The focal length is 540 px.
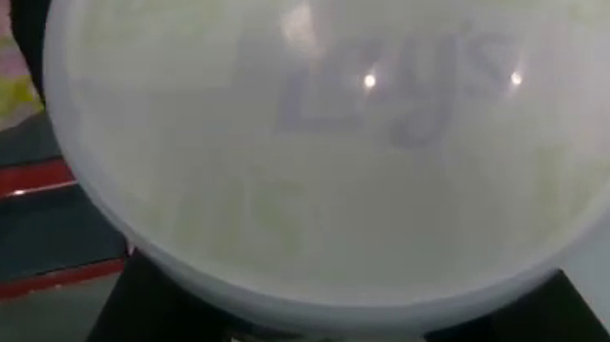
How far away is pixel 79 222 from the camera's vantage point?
1021mm

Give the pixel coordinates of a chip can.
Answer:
[354,85]

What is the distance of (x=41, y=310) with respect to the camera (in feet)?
3.45

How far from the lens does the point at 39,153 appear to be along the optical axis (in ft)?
2.17

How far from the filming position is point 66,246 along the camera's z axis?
1.01m

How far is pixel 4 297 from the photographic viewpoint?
1.00m

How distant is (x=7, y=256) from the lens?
3.217 ft

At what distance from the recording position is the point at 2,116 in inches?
25.06
